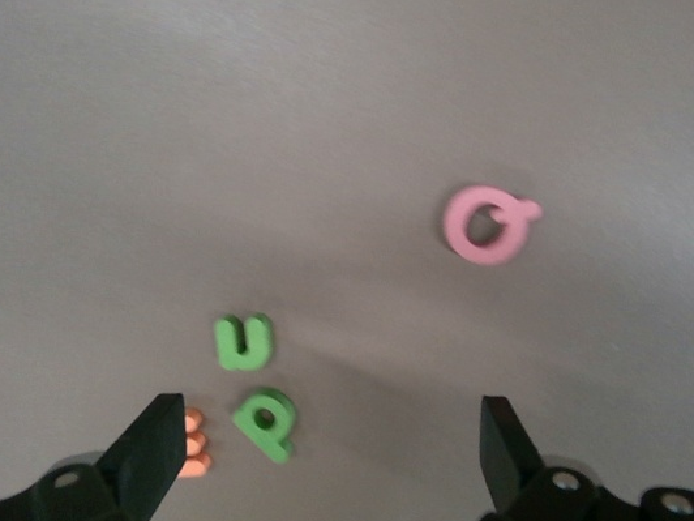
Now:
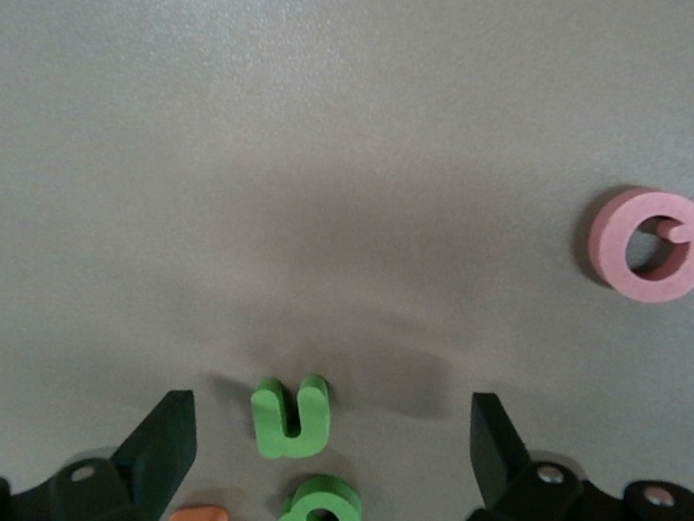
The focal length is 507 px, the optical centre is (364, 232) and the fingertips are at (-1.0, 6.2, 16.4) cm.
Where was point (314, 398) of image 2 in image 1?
[259, 328]
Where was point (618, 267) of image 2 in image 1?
[461, 239]
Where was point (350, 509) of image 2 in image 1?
[283, 410]
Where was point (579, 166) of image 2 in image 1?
[436, 169]
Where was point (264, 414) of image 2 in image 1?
[222, 337]
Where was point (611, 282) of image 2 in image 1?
[456, 250]
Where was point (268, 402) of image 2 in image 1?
[225, 329]
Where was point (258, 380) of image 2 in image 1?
[221, 315]
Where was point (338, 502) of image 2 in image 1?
[274, 404]
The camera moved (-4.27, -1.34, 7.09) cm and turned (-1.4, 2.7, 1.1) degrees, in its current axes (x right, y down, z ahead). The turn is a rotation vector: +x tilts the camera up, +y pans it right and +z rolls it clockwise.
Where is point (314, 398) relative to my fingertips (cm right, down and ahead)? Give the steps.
In image 1: (259, 328)
Lens distortion: small
With the camera's turn undone = (259, 328) rotated by (1.4, -2.7, -1.1) degrees = (236, 318)
Parallax in y = 318 − 398 = -80 px
Pixels from centre = 318 − 232 = 86 px
Depth = (focal length × move down − pixels from centre × move ahead) / parallax = (507 × (-1.34) − 86 × 7.09) / (-80) = (-679.38 − 609.74) / (-80) = -1289.12 / (-80) = 16.1 cm
Right of the camera = (x − centre x) × depth / focal length = (314 − 364) × 16.1 / 507 = -1.6 cm
Down from the camera = (y − centre y) × depth / focal length = (398 − 232) × 16.1 / 507 = 5.3 cm
From the fingertips = (right, down, depth) − fingertips = (-1.6, 5.3, 16.1) − (-1.0, 6.2, 16.4) = (-0.6, -0.9, -0.3) cm
If I closed now, would that point be between the fingertips? yes
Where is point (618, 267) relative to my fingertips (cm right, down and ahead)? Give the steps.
In image 1: (461, 239)
Lens distortion: small
With the camera's turn undone = (461, 239) rotated by (1.4, -2.7, -1.1) degrees = (436, 225)
Parallax in x = 436 − 618 = -182 px
Pixels from centre = 436 − 364 = 72 px
Depth = (focal length × move right − pixels from centre × move ahead) / parallax = (507 × (-4.27) − 72 × 7.09) / (-182) = (-2164.89 − 510.48) / (-182) = -2675.37 / (-182) = 14.7 cm
Right of the camera = (x − centre x) × depth / focal length = (618 − 364) × 14.7 / 507 = 7.4 cm
Down from the camera = (y − centre y) × depth / focal length = (267 − 232) × 14.7 / 507 = 1.0 cm
From the fingertips = (right, down, depth) − fingertips = (7.4, 1.0, 14.7) − (-1.0, 6.2, 16.4) = (8.4, -5.2, -1.7) cm
If I closed now, would that point be between the fingertips? no
